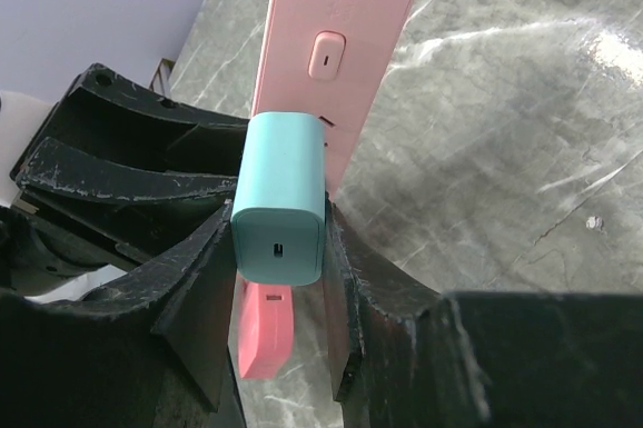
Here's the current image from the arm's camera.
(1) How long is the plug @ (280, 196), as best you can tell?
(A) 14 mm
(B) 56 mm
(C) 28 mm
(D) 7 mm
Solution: (B)
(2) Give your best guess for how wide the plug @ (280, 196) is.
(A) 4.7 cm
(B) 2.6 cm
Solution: (B)
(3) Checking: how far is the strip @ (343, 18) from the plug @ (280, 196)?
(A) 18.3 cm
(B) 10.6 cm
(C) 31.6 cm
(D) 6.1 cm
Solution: (D)
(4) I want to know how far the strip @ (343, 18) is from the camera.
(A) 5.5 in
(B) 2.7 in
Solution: (A)
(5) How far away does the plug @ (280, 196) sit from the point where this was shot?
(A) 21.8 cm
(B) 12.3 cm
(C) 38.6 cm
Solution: (B)
